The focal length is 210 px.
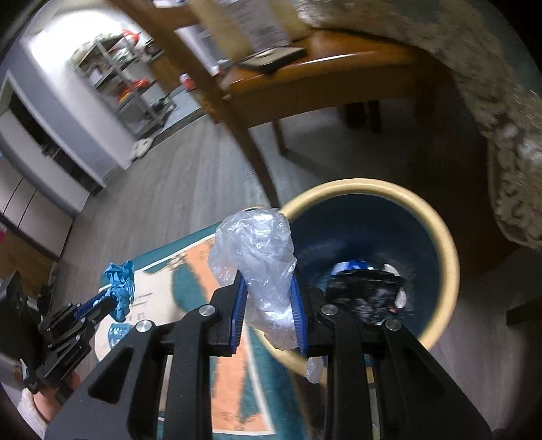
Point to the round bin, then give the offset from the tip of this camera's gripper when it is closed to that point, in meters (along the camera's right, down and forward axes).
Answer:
[440,237], offset (0.205, -0.018, 0.057)

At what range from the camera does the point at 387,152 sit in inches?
23.47

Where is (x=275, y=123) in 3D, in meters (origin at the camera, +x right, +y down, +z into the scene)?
(0.023, -0.338, 0.663)

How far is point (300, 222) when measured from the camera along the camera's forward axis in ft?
0.987

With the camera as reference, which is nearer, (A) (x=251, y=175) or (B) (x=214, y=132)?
(A) (x=251, y=175)

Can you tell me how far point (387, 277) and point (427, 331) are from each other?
0.581 feet

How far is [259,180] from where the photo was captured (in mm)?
459

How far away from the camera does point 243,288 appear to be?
99 mm

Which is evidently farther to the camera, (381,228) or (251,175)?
(251,175)

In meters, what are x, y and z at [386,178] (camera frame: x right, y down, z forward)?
(0.355, -0.131, 0.552)

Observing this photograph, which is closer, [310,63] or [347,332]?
[347,332]

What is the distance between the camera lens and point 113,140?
142.8cm

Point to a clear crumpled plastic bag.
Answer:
(257, 250)

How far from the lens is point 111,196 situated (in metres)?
1.420

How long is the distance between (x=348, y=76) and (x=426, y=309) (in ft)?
1.071

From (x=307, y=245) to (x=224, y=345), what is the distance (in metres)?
0.292

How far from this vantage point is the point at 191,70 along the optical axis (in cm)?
23.4

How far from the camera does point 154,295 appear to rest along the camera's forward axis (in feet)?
1.147

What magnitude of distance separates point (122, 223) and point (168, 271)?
98.5 cm

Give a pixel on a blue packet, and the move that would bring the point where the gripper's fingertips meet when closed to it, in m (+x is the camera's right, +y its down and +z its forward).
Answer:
(117, 330), offset (-0.343, 0.209, 0.200)
